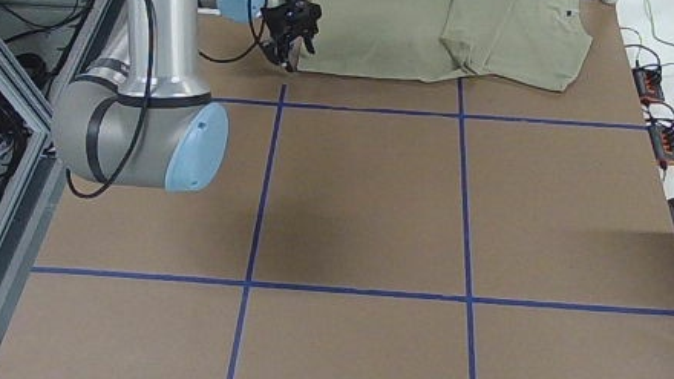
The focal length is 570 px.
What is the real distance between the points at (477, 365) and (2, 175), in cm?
176.7
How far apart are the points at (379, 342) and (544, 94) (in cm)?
66.0
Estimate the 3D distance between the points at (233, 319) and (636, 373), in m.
0.682
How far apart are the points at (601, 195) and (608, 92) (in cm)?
27.3
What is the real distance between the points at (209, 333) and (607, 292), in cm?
70.6
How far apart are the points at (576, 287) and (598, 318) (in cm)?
6.0
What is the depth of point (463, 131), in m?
1.214
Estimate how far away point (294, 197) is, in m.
1.122
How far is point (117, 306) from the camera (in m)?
0.997
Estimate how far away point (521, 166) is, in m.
1.165
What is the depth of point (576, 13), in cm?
141.0
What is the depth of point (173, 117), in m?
0.692
